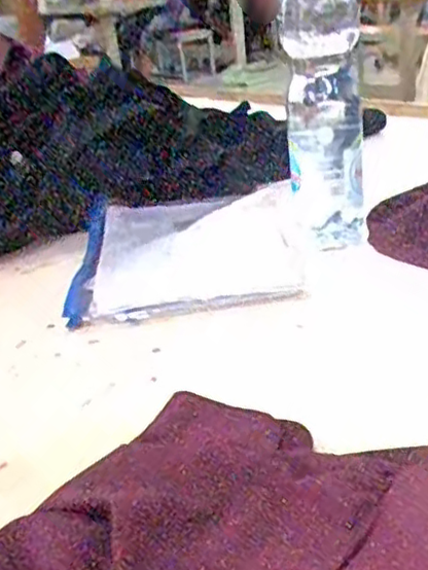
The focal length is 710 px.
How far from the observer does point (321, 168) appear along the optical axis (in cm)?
80.2

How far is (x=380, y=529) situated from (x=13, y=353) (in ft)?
1.390

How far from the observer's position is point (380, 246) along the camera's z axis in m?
0.801

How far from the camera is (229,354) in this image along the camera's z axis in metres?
0.642

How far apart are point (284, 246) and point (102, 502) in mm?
483

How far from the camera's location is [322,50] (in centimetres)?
73.1

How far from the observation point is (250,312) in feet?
2.253

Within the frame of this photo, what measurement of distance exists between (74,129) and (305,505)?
69.5 cm

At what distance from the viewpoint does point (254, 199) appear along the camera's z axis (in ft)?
3.091

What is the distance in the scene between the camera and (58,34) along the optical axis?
2.079m

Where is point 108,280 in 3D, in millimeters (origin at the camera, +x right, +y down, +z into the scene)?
(-113, -5, 772)

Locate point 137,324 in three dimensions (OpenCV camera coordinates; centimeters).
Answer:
(-7.4, 3.9, 69.3)

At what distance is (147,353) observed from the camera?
0.649m

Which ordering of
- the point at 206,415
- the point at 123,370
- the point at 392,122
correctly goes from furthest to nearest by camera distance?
the point at 392,122, the point at 123,370, the point at 206,415

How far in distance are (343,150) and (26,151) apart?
0.405 metres

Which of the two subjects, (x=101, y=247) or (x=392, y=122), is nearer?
(x=101, y=247)

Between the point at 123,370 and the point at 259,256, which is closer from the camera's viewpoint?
the point at 123,370

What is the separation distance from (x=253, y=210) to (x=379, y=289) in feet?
0.827

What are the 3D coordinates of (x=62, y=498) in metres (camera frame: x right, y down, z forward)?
(-0.084, 0.119, 0.394)

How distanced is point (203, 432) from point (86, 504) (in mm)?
112

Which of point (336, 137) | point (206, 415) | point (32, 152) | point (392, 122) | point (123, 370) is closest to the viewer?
point (206, 415)

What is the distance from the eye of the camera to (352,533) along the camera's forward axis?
377mm

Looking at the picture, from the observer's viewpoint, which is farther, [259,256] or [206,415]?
[259,256]
